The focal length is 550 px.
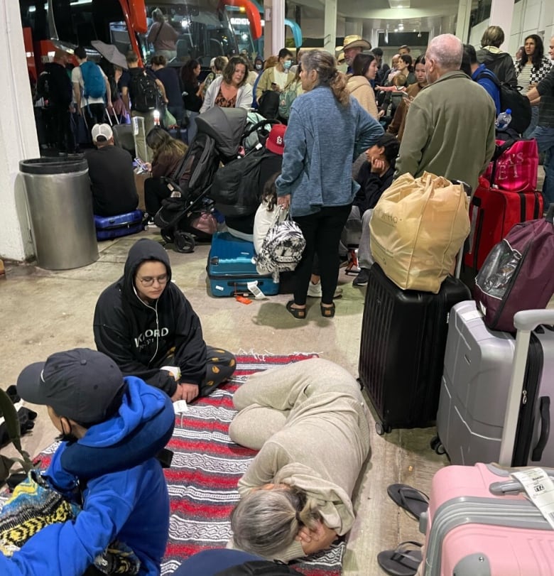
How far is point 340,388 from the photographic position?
7.70 feet

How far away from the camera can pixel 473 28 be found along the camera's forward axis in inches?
496

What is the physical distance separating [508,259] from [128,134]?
22.4 feet

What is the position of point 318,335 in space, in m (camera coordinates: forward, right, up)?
(3.70, 0.28, -0.32)

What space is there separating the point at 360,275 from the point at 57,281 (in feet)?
8.34

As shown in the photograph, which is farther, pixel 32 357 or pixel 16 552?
pixel 32 357

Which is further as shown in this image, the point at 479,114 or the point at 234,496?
the point at 479,114

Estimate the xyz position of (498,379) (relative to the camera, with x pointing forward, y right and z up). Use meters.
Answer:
(2.01, 0.81, -0.33)

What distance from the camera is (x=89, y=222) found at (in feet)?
16.4

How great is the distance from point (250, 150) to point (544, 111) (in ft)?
8.69

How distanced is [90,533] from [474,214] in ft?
10.3

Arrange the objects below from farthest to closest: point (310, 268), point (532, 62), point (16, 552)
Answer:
point (532, 62) → point (310, 268) → point (16, 552)

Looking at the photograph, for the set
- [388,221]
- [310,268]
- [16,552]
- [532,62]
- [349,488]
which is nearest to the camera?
[16,552]

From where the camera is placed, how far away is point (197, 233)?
551 cm

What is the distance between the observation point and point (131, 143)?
7.94m

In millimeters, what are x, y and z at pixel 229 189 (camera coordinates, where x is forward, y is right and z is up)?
(4320, -370, 768)

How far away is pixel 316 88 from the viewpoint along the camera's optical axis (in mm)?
3383

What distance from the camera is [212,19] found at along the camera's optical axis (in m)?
11.5

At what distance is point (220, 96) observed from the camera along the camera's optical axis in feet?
21.0

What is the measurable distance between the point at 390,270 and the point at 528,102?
9.06 feet

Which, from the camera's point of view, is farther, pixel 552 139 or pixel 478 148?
pixel 552 139

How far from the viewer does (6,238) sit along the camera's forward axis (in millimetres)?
4992

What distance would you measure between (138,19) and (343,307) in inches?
312
